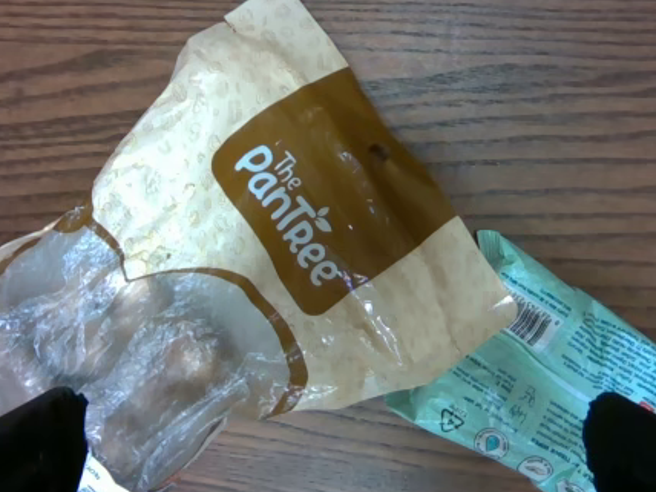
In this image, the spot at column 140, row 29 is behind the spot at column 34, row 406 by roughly 117mm.
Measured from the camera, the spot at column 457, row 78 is 187mm away.
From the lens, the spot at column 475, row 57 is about 185mm away.
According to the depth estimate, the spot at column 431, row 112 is 191mm from the camera.
